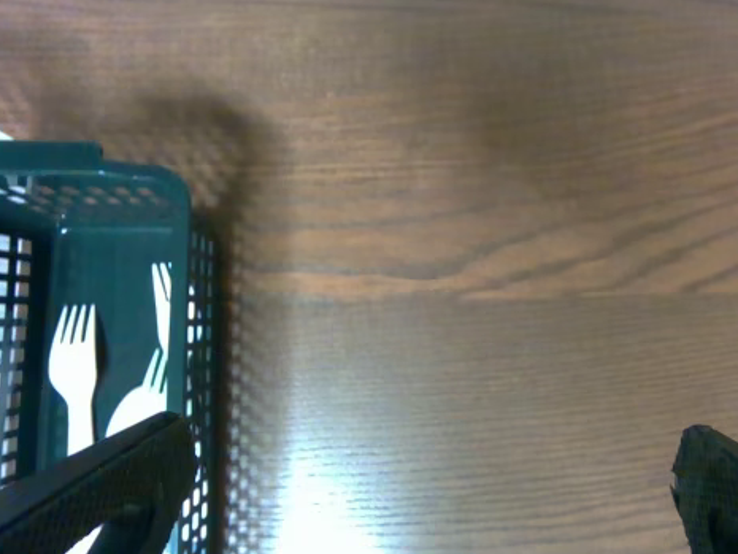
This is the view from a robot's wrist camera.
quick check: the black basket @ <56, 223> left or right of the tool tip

Left.

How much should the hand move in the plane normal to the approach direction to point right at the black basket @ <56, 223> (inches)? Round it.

Left by 9 inches and down by 1 inch.

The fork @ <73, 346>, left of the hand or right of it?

Left.

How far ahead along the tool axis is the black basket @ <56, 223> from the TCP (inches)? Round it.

8 inches.

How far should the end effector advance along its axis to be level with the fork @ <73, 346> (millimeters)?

180 millimeters.

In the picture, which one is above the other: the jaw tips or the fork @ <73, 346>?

In the picture, the fork @ <73, 346> is above the jaw tips.

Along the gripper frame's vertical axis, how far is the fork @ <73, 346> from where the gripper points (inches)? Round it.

Shift 4 inches down.

